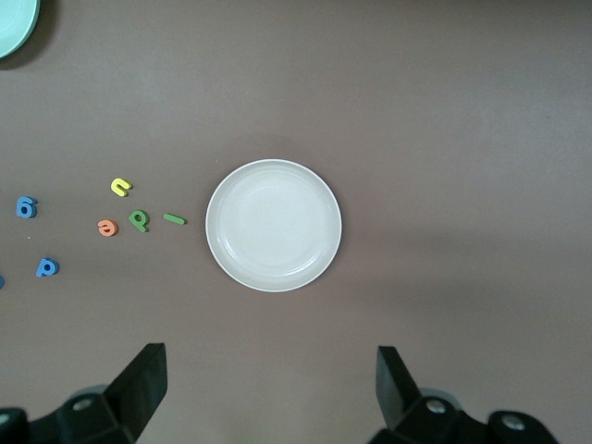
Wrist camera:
**What distance is the spot at pixel (76, 284) from the camera at, in cm? Round it.**
58 cm

**The spot at pixel (563, 18) is how far from the spot at pixel (394, 384), in cm? Round it.**
59 cm

**Is the spot at pixel (396, 277) less than 90 cm away from where the picture was taken?**
yes

**What distance separates the spot at pixel (487, 166) from the camera, in cm? Round it.**
52 cm

**closer one? the spot at pixel (87, 77) / the spot at pixel (394, 384)**
the spot at pixel (394, 384)

